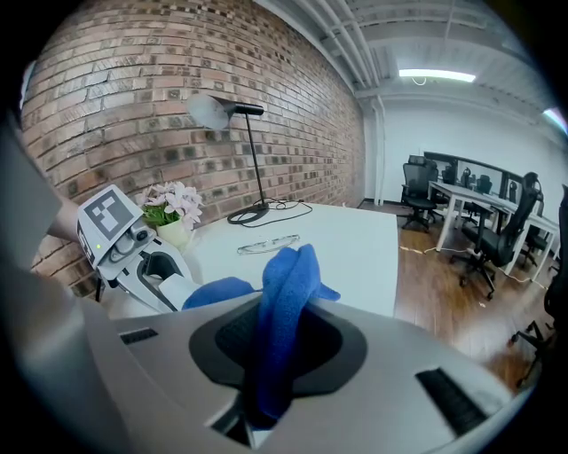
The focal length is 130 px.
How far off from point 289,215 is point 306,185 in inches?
23.74

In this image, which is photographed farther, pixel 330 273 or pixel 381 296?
pixel 330 273

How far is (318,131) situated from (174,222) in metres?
1.241

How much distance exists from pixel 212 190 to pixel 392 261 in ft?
2.029

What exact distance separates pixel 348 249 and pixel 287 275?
220mm

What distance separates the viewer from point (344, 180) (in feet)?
5.673

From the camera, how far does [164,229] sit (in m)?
0.311

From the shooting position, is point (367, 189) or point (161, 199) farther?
point (367, 189)

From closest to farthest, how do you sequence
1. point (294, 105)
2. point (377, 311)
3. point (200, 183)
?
point (377, 311), point (200, 183), point (294, 105)

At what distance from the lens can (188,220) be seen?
33.2 centimetres

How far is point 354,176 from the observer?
2.142 metres

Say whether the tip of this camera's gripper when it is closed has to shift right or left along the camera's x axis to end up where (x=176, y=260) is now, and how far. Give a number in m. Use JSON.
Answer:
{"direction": "left", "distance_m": 0.165}

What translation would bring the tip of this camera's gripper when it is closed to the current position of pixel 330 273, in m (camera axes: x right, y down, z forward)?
(0.088, 0.028, 0.106)

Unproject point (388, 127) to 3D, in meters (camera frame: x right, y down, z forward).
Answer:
(2.375, -2.217, 2.119)

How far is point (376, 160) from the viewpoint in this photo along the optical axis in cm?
256.6

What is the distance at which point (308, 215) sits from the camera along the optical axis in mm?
481

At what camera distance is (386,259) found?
217 mm

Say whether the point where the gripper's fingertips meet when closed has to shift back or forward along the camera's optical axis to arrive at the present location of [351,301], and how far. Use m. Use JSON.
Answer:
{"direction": "forward", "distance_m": 0.049}

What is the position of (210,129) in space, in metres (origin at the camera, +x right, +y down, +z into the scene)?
(-0.289, -0.390, 0.431)

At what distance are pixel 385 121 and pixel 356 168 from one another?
5.181 feet

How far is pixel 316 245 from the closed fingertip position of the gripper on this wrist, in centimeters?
20.8

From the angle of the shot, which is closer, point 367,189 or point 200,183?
point 200,183

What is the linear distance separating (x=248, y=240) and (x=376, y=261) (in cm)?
29.9

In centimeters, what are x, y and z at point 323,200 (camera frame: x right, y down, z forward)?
(41.1, -25.0, 130.0)

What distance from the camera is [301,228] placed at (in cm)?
39.0

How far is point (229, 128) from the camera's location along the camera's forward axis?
486 mm

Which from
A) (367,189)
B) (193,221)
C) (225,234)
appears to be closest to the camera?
(193,221)
